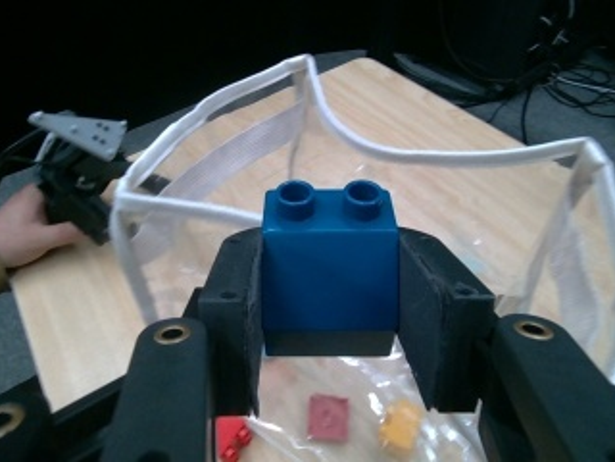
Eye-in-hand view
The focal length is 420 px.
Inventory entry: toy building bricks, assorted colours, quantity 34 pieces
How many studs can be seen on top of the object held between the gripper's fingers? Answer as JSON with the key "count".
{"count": 2}
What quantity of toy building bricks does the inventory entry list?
The entry lists 34 pieces.
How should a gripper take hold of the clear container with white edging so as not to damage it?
Grip it gently by its white edging and avoid pulling or snagging the thin clear sides.
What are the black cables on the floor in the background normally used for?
They are normally used to carry power or data between electronic devices.
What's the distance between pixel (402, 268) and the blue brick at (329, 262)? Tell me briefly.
Straight-line distance, pixel (402, 268) to the blue brick at (329, 262): 1.7 cm.
